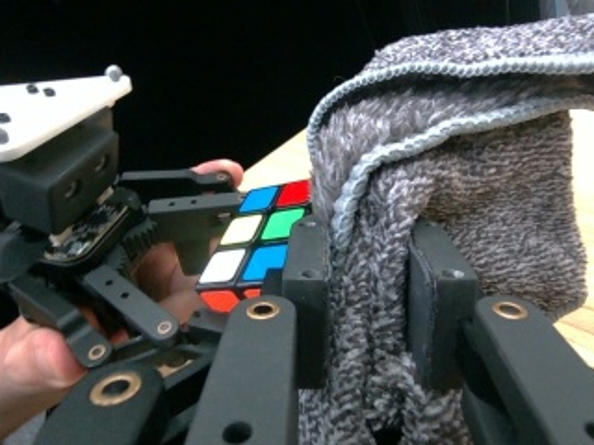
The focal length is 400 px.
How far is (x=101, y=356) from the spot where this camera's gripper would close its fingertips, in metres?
0.094

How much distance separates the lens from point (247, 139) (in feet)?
3.882

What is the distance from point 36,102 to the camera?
143 millimetres

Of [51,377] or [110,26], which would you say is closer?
[51,377]

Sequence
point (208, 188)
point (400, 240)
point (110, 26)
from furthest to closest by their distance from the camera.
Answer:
point (110, 26)
point (208, 188)
point (400, 240)

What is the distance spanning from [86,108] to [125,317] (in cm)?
7.6

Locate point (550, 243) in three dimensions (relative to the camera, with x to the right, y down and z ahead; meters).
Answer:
(0.067, 0.006, 0.101)

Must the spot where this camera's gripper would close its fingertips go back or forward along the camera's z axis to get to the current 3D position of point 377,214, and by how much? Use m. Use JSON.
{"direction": "back", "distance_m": 0.024}

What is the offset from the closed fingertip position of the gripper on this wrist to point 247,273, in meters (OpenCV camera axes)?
(-0.034, 0.010, 0.024)

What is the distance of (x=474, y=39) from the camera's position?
0.088 metres

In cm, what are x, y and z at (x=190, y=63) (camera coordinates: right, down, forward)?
(-27.0, -40.6, 105.2)

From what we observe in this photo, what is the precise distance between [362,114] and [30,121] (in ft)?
0.359

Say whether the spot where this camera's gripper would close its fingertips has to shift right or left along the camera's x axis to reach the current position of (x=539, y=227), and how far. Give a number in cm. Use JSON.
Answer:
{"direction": "right", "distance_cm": 4.5}

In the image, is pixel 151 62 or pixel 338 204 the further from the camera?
pixel 151 62

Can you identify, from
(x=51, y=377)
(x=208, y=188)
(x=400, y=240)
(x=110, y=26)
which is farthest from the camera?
(x=110, y=26)

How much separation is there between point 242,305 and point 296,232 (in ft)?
0.083

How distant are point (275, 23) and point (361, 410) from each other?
1.241 m

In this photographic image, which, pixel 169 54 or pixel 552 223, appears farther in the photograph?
pixel 169 54

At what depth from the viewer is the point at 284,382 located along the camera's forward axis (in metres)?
0.054

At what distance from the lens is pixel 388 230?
8.5 cm

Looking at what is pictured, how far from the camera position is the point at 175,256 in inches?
9.04

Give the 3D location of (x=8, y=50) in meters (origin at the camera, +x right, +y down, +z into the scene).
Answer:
(-0.575, -0.344, 0.852)

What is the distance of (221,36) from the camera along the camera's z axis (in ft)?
3.555

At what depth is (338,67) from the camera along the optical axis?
4.317 ft

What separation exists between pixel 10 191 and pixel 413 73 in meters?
0.137

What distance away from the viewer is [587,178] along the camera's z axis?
267mm

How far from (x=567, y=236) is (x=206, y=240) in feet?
0.512
